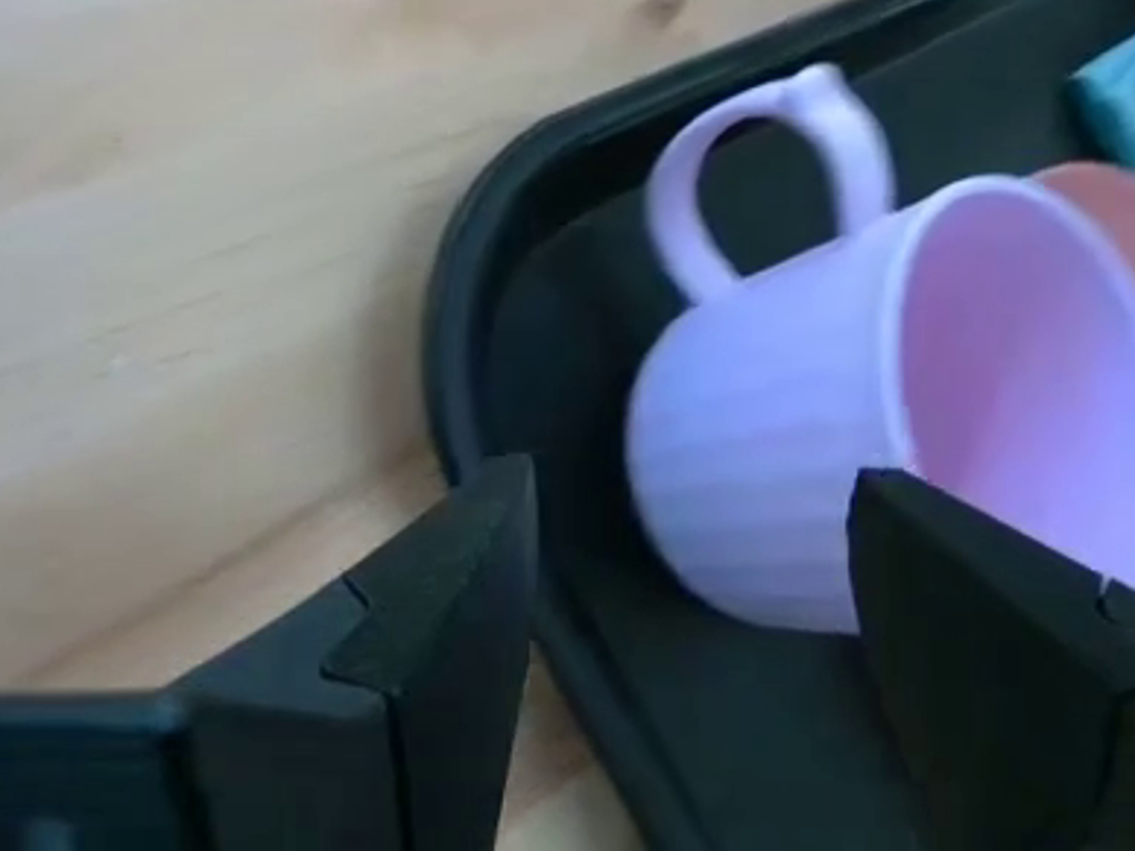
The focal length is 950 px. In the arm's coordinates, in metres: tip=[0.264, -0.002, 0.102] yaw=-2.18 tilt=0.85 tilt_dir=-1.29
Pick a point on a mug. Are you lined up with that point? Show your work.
Mug: pixel (896, 431)
Spot straight below the gripper: (369, 543)
Offset right in the image ~ 0.048 m
Offset up in the image ~ 0.014 m
Image right, in the arm's axes = (cos(yaw), sin(yaw)) = (cos(-2.18), sin(-2.18)) = (-0.572, -0.820)
Image up, in the arm's axes = (-sin(yaw), cos(yaw)) = (0.820, -0.572)
Move = offset right * image right + offset up * image up = 0.048 * (-0.572, -0.820) + 0.014 * (0.820, -0.572) = (-0.016, -0.047) m
Goal = tip + move = (0.264, -0.002) + (-0.016, -0.047) = (0.248, -0.049) m
Distance to move = sqrt((-0.016)**2 + (-0.047)**2) = 0.050 m
Lined up (within 0.02 m)? 0.050 >= 0.02, so no
